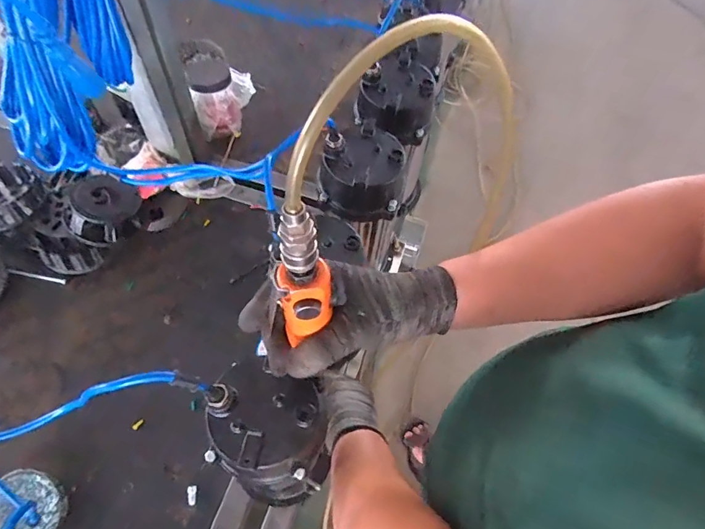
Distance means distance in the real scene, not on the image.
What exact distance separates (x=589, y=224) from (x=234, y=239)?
612mm

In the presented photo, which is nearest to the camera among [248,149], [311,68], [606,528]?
[606,528]

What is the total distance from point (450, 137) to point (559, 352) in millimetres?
1986

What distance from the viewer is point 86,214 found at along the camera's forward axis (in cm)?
72.2

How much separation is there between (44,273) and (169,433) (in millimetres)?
384

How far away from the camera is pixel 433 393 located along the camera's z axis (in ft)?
4.703

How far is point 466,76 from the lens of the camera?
2.253 metres

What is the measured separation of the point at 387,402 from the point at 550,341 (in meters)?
1.088

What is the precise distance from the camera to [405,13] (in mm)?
761

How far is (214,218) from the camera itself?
0.848 metres

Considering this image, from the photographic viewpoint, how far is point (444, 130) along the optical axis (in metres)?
2.185

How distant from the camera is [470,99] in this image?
2284 millimetres

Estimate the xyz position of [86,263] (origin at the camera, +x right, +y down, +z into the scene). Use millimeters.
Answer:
(-444, -2, 740)

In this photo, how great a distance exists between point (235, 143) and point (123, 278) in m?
0.378

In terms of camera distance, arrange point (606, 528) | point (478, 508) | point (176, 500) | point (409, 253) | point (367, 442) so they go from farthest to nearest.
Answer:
point (409, 253) > point (176, 500) > point (367, 442) > point (478, 508) > point (606, 528)

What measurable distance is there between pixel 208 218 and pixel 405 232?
37.33 inches

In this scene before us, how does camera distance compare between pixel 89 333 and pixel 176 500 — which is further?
pixel 89 333

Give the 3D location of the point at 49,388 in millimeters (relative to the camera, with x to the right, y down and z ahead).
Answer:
(-469, 193, 677)

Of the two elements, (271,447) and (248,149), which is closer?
(271,447)

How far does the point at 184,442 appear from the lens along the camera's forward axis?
25.75 inches

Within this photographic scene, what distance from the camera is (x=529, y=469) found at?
29.2cm

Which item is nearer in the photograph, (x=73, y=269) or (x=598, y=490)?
(x=598, y=490)

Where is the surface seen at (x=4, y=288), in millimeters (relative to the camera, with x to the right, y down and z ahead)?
(-597, 41, 753)
